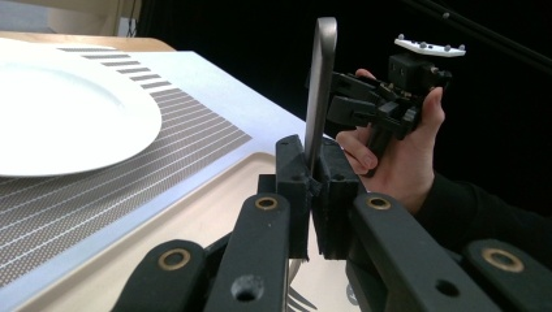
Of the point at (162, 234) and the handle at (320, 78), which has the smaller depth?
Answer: handle at (320, 78)
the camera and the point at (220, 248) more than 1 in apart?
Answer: yes
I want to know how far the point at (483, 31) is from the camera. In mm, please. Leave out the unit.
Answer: 971
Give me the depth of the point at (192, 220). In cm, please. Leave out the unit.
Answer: 25.7
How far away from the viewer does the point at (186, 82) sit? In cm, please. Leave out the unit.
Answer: 49.2
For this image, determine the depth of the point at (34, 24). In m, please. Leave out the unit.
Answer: 1.906
